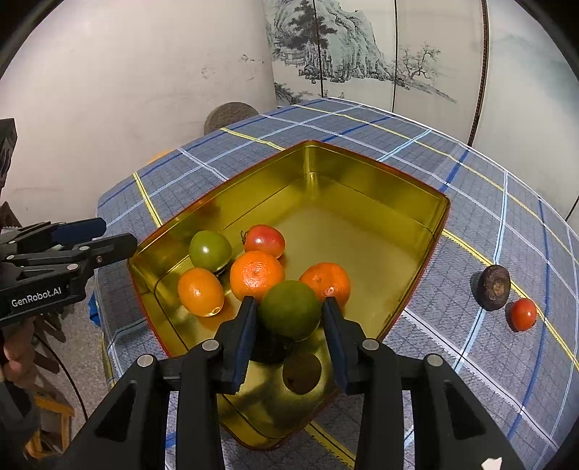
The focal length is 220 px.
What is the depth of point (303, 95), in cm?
128.4
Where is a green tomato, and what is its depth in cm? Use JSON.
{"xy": [210, 248], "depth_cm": 16.9}
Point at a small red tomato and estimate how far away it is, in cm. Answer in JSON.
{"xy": [264, 239], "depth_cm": 17.6}
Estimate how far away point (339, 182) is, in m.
0.25
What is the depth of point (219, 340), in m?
0.08
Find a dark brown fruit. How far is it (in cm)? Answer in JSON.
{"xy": [302, 369], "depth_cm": 11.5}
